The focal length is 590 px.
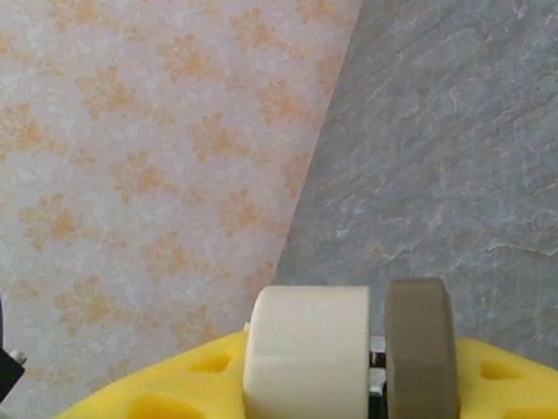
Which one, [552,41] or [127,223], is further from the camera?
[127,223]

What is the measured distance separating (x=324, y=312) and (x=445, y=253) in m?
0.35

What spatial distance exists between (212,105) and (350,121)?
0.580 ft

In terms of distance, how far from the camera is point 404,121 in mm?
517

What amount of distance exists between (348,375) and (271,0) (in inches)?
27.68

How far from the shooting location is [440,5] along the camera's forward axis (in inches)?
20.64

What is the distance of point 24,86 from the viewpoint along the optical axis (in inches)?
24.39

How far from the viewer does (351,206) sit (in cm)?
55.2

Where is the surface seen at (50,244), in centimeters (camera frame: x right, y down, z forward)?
(-22.5, 3.3, 63.6)

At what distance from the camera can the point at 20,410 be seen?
2.074 ft

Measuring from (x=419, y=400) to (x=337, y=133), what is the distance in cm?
56.4

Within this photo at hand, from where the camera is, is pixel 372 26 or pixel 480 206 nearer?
pixel 480 206

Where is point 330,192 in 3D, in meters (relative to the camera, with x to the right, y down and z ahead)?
(0.053, -0.017, 0.598)

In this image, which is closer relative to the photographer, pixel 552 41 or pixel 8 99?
pixel 552 41

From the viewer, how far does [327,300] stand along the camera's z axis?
0.282 feet

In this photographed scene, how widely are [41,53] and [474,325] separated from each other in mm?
500

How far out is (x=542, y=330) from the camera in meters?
0.32

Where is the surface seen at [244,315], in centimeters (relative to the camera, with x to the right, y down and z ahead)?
(-3.8, 12.2, 72.1)

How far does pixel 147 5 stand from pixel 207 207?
237 mm

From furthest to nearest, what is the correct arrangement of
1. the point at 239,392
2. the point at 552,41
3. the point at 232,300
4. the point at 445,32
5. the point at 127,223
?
the point at 232,300 → the point at 127,223 → the point at 445,32 → the point at 552,41 → the point at 239,392

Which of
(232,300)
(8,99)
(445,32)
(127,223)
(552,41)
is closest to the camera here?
(552,41)

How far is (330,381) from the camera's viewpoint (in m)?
0.08

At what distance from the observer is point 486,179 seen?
40.1 cm
